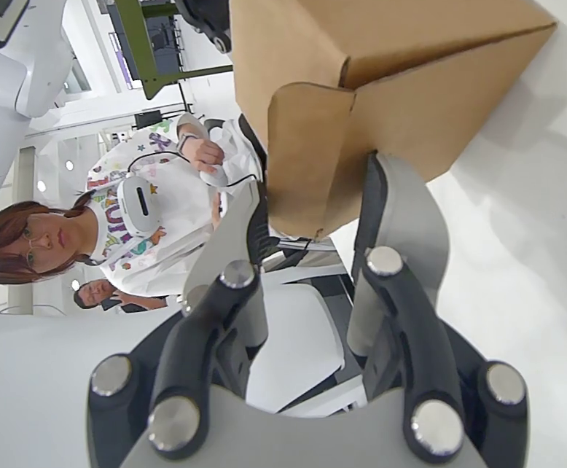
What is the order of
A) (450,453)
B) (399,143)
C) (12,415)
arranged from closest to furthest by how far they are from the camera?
(450,453)
(399,143)
(12,415)

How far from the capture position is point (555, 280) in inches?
5.04

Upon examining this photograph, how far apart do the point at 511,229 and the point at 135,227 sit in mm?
870

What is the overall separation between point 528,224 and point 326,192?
3.45 inches

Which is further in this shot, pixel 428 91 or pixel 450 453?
pixel 428 91

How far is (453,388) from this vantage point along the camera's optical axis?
6.3cm

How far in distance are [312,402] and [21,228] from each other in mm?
723

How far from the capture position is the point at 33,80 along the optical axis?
1.230ft

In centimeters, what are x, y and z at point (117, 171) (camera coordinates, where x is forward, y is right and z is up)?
(94.1, -43.6, 16.9)

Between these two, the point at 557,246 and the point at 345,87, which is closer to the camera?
the point at 345,87

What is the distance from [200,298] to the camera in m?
0.089

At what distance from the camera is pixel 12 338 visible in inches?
15.78

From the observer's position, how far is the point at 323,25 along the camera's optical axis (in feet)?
0.275

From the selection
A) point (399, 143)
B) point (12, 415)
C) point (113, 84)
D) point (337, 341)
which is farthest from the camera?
point (113, 84)

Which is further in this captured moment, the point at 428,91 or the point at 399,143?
the point at 399,143

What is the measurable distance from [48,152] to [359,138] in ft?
21.098

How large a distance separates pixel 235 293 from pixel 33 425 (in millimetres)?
401

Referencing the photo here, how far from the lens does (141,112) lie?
540.6cm

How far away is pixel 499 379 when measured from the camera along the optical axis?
6.6 cm

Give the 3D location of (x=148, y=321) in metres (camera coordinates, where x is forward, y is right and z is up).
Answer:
(0.500, -0.179, -0.113)

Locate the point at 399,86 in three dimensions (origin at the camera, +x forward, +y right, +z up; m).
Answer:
(0.088, 0.031, 0.041)

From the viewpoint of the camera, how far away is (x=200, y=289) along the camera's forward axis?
9.2cm
